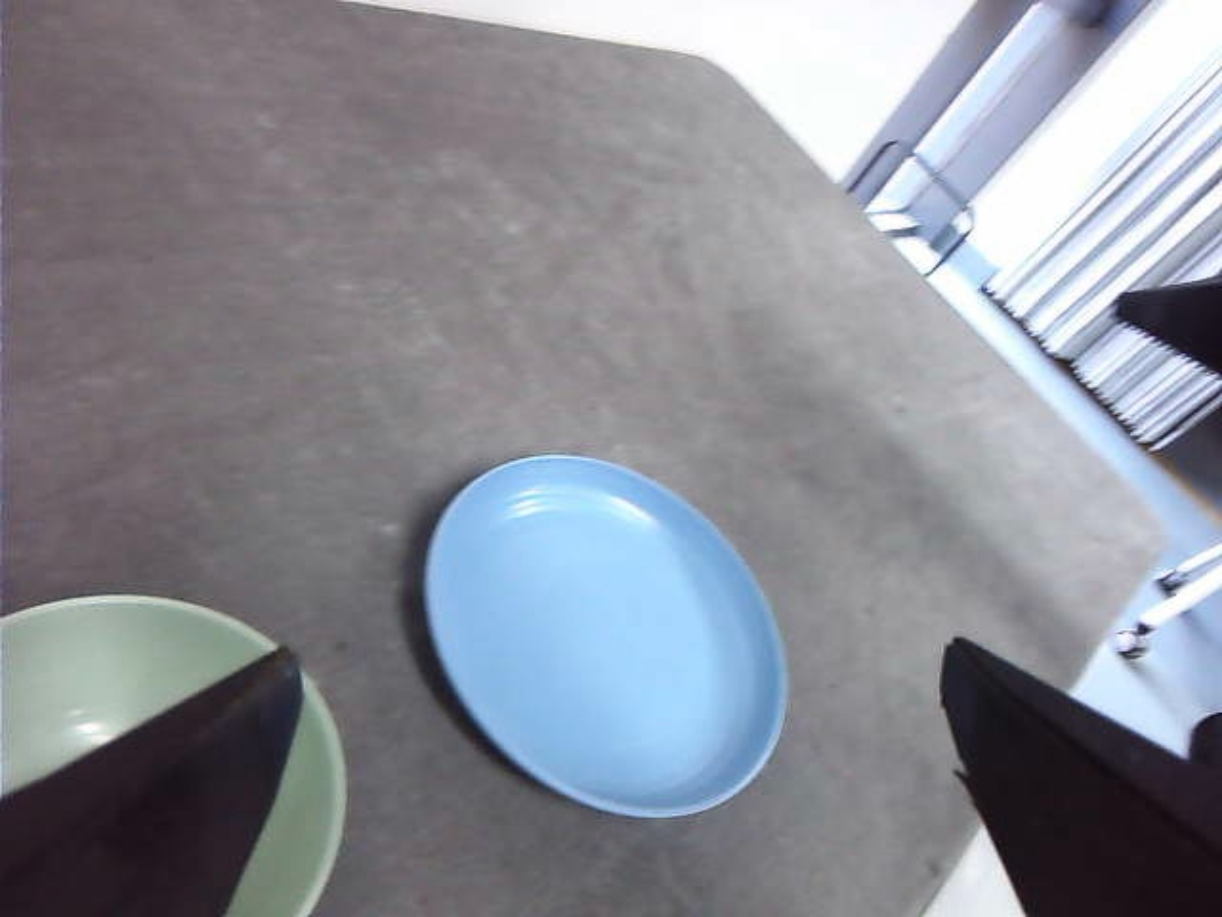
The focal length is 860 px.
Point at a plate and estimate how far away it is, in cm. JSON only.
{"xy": [606, 633], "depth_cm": 45.2}
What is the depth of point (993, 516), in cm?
74.4
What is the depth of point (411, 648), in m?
0.399
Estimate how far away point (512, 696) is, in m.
0.400
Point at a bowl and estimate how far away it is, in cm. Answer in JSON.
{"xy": [144, 661], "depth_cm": 31.0}
